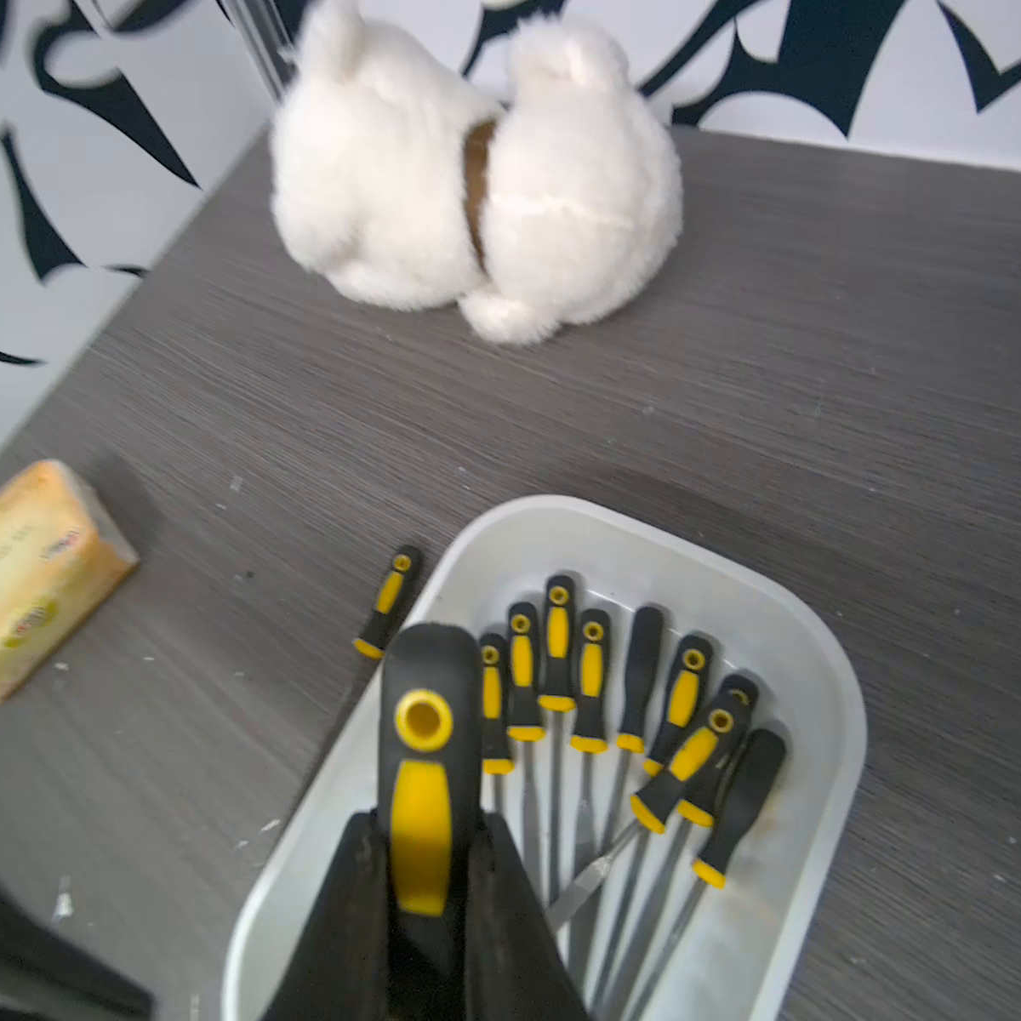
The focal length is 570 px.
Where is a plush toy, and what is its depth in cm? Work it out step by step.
Pixel: (442, 196)
Endpoints: (273, 156), (681, 196)
Apparent size = √((681 - 273)² + (196 - 156)²) = 410 px
Physical size ≈ 22.2 cm
Depth = focal length × physical size / apparent size = 570 × 22.2 / 410 = 30.9 cm
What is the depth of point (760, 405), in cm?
31.5
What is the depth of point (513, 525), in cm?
26.5
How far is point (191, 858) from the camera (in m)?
0.308
